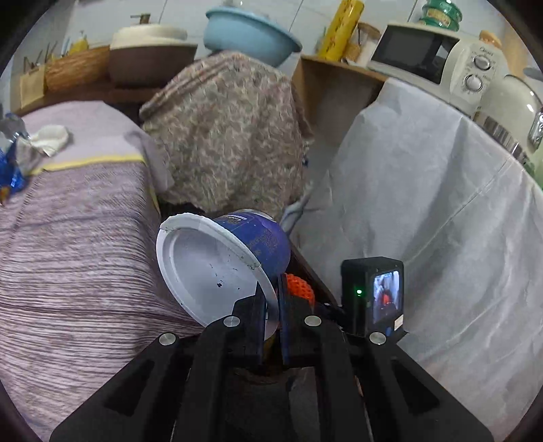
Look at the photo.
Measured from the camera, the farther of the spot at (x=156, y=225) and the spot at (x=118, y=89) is the spot at (x=118, y=89).
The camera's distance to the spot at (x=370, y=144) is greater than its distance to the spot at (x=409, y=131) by 7.3 cm.
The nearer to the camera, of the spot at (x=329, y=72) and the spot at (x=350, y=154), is the spot at (x=350, y=154).
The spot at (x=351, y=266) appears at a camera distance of 15.6 cm.
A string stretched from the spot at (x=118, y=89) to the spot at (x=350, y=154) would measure 61.0 cm.
